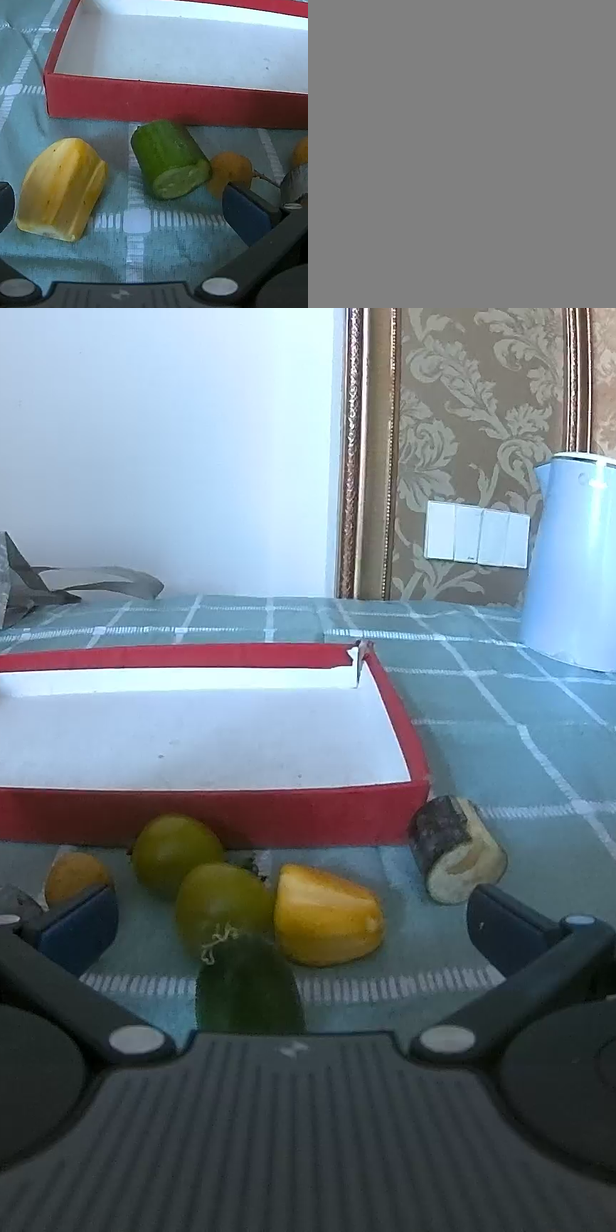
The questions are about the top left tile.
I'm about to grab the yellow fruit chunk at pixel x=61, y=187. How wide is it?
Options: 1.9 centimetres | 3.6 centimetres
3.6 centimetres
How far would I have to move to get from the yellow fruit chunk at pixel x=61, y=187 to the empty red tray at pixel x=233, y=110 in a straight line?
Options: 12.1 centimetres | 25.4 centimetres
12.1 centimetres
